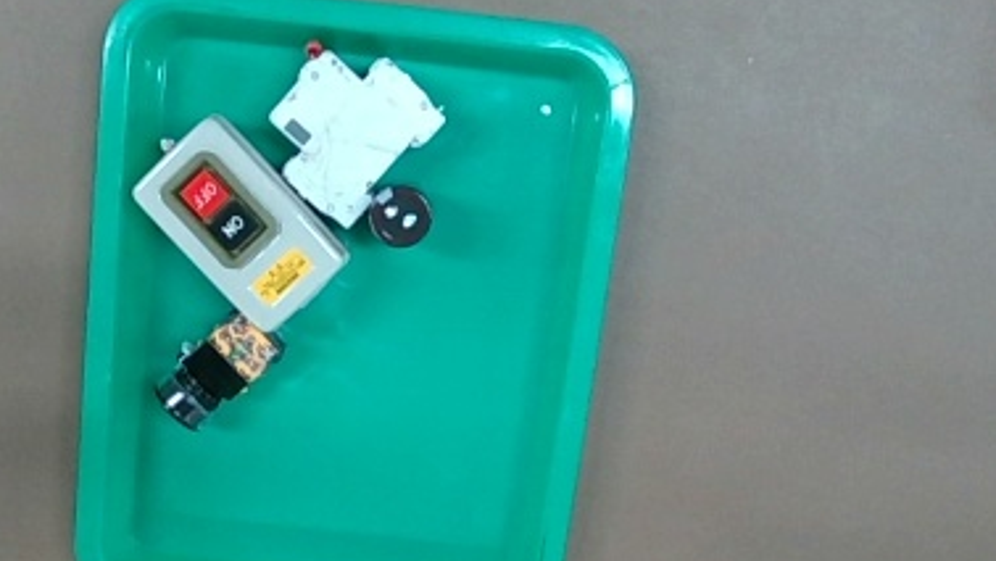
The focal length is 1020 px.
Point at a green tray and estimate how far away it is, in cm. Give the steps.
Pixel: (383, 493)
Opposite edges: (90, 286), (597, 345)
Span in pixels = √((597 - 90)² + (345 - 286)²) = 510 px
Real span ≈ 26.2 cm
Depth = focal length · real span / span in pixels = 1020 · 26.2 / 510 = 52.4 cm
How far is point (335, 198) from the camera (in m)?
0.506
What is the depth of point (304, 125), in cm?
50.0
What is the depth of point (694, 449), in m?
0.564
